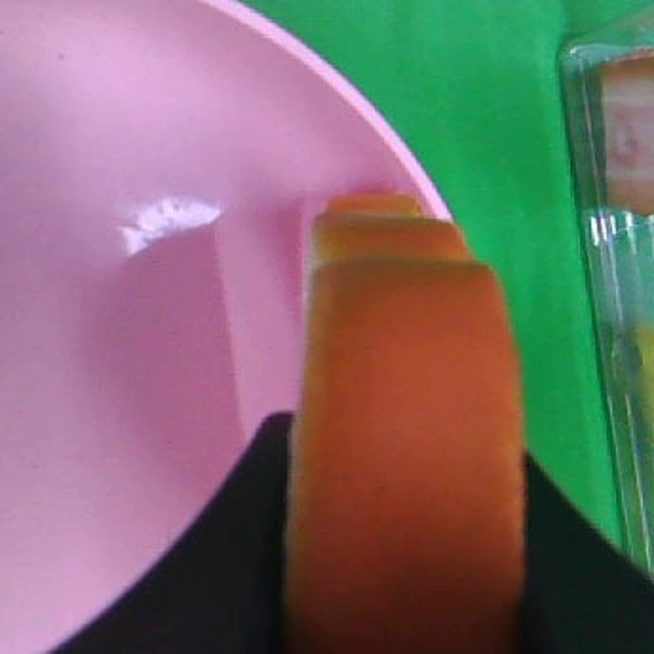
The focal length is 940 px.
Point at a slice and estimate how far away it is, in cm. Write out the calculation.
Location: (403, 588)
Opposite edges: (289, 493), (523, 497)
Size in pixels = sqrt((523 - 289)**2 + (497 - 493)**2) = 234 px
Physical size ~ 2.0 cm
Depth = focal length * physical size / size in pixels = 940 * 2.0 / 234 = 8.0 cm
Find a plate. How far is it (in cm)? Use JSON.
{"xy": [52, 158], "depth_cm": 18.6}
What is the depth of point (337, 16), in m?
0.24
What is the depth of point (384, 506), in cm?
7.7
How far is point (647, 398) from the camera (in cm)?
27.8
